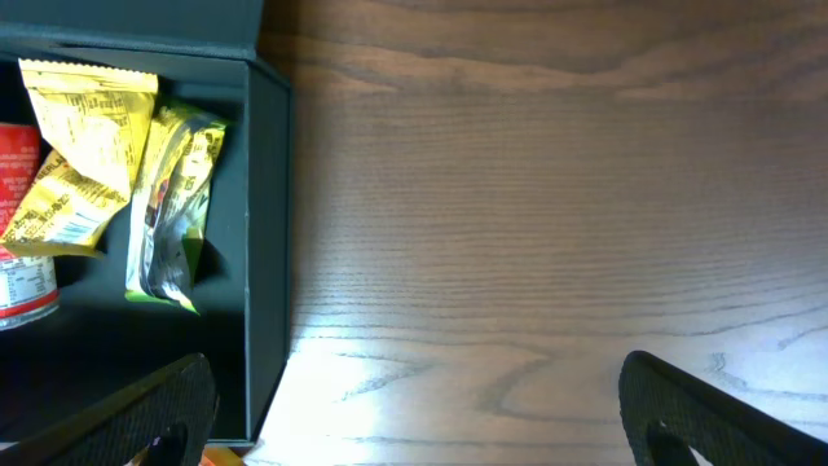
> If the yellow wrapper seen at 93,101 were shoved to the right across the picture, would it head toward the middle or the edge?
A: the edge B: the middle
B
> Measuring the gap starting at the gripper and ending at the yellow wrapper, which direction would the ruler point, from the camera's view, right or left?
A: right B: left
B
> To slip past the yellow-green snack packet seen at 171,196 without contact, should the gripper travel along the right or left part of the frame?
A: left B: right
B
